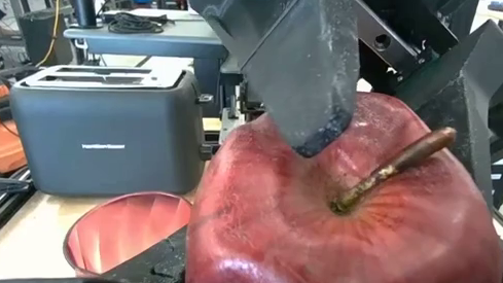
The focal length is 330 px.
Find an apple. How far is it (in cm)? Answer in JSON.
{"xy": [382, 266], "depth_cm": 5.5}
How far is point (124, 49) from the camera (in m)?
0.923
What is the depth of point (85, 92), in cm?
43.4
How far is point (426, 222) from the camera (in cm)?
5.9
